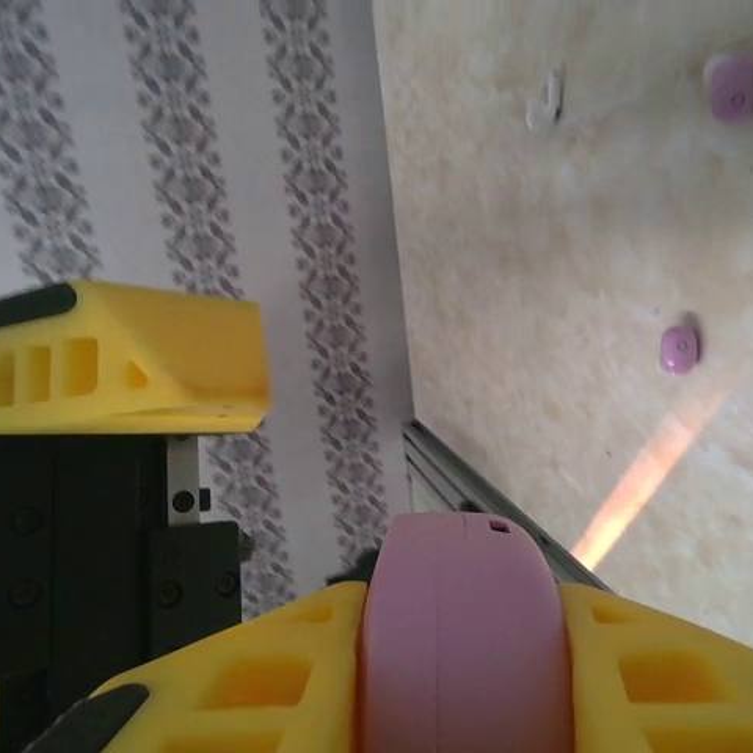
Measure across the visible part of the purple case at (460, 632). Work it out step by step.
Physical span ≈ 2.4 cm
Edge pixels: (363, 632), (563, 632)
Span in the image = 563 - 363 = 200 px
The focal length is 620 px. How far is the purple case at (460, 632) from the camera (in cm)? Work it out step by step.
Distance = focal length · physical span / span in the image = 620 · 2.4 / 200 = 7.4 cm
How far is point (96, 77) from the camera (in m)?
0.60
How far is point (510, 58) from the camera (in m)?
0.38
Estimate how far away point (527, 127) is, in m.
0.37
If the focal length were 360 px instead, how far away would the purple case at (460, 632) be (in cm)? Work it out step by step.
Distance = focal length · physical span / span in the image = 360 · 2.4 / 200 = 4.3 cm
